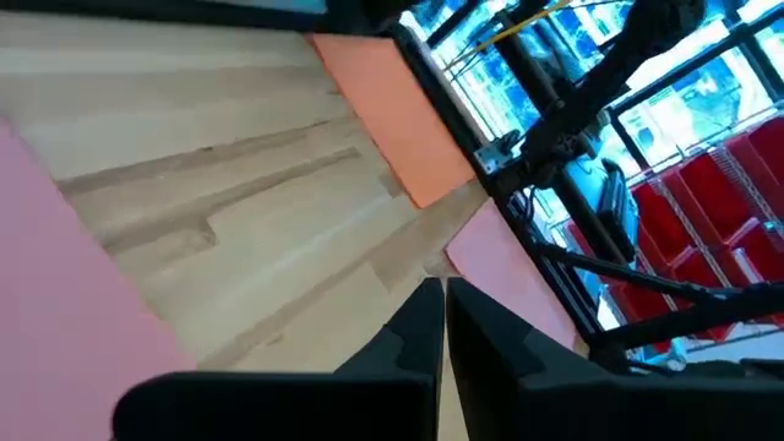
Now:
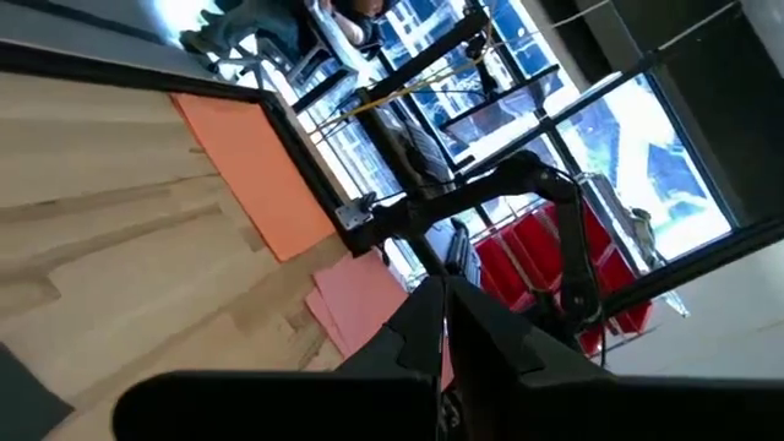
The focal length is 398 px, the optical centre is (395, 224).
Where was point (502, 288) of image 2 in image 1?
[660, 243]
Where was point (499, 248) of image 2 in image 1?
[658, 194]
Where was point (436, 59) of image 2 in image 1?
out of view
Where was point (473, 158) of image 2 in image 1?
[629, 88]
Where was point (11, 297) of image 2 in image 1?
[180, 240]
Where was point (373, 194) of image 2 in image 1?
[515, 133]
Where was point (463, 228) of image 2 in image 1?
[618, 171]
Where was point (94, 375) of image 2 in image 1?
[252, 319]
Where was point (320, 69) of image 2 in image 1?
[448, 5]
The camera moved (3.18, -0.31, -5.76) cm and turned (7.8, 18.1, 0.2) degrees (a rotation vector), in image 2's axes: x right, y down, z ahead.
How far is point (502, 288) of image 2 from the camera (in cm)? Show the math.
In image 1: (660, 243)
Lens distortion: small
Without the rotation = (660, 243) rotated by (-7.8, -18.1, -0.2) degrees = (508, 291)
Shift in x = 508 - 502 = 6 px, too small to triangulate
Depth by eye ~ 285.8 cm
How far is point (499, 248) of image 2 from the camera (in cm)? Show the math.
In image 1: (658, 194)
Lens distortion: small
Without the rotation = (658, 194) rotated by (-7.8, -18.1, -0.2) degrees = (504, 248)
Shift in x = 504 - 499 = 5 px, too small to triangulate
Depth by eye ~ 285.2 cm
